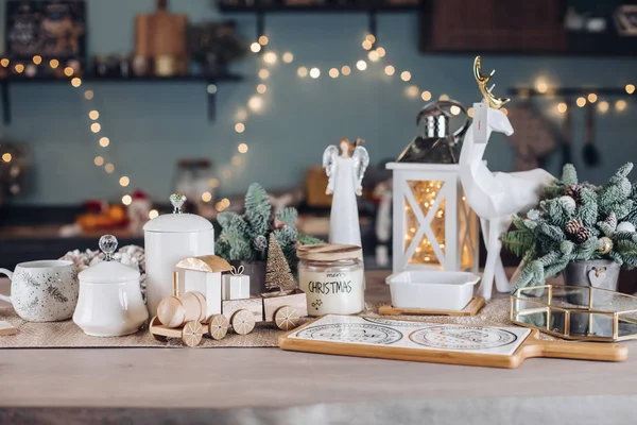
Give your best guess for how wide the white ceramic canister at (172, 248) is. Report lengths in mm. That'd be about 104 mm.
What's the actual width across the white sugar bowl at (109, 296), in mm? Looks like 86 mm.
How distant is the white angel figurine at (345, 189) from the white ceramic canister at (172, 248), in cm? 36.3 cm
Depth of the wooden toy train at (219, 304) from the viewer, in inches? It's about 70.1 in away.
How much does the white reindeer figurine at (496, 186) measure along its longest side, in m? It's about 0.375 m long.
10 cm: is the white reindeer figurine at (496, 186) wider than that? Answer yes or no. yes
